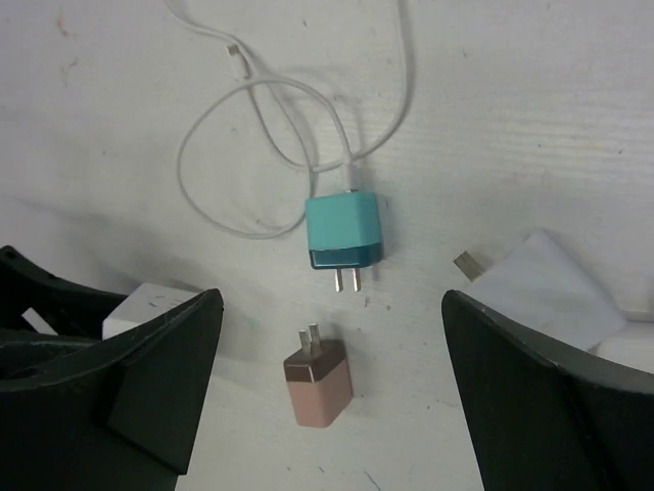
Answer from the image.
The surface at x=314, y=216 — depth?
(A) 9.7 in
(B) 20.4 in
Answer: A
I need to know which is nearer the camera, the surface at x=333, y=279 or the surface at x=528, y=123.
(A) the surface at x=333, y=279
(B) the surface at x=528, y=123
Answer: B
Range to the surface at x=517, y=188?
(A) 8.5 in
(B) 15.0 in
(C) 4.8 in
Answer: A
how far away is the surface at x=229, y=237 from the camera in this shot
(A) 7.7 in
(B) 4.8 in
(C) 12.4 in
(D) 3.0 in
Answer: C
